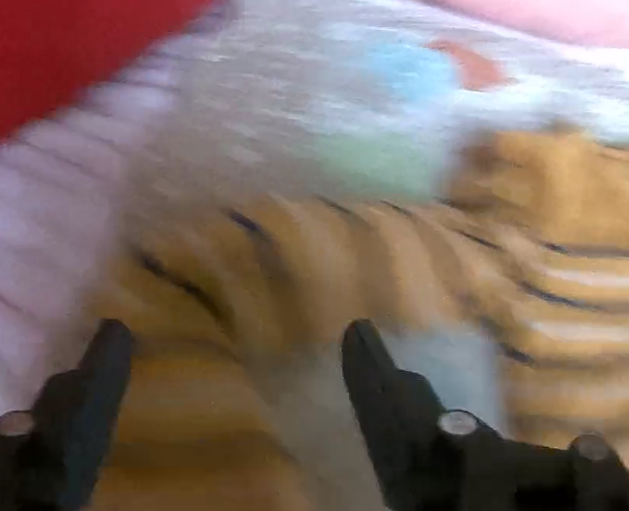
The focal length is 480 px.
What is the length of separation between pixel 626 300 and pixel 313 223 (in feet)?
0.735

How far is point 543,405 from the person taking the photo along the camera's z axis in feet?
0.710

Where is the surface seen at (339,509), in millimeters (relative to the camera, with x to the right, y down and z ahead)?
(14, 104, 179)

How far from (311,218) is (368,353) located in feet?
0.324

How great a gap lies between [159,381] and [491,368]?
16.5 cm

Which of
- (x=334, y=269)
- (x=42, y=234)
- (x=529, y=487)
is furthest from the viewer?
(x=42, y=234)

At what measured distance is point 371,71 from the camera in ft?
1.271

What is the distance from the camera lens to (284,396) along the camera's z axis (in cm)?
20.6

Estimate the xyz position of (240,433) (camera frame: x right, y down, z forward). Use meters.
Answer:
(-0.024, 0.063, 0.159)

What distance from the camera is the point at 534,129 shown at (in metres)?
0.384

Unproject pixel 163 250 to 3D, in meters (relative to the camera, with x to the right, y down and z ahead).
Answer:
(-0.057, -0.001, 0.176)

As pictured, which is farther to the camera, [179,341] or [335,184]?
[335,184]

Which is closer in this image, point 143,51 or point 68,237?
point 68,237

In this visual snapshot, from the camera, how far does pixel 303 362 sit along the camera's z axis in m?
0.218

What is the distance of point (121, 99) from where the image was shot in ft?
1.023

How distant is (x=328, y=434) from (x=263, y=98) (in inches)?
9.40

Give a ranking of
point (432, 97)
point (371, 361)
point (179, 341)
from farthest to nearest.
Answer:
point (432, 97) > point (179, 341) > point (371, 361)

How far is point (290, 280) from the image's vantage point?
19.5 cm

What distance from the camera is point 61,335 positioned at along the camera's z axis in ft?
0.652

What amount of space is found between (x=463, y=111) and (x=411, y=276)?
223 mm

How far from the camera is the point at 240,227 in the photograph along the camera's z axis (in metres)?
0.188

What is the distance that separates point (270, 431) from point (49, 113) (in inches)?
9.99
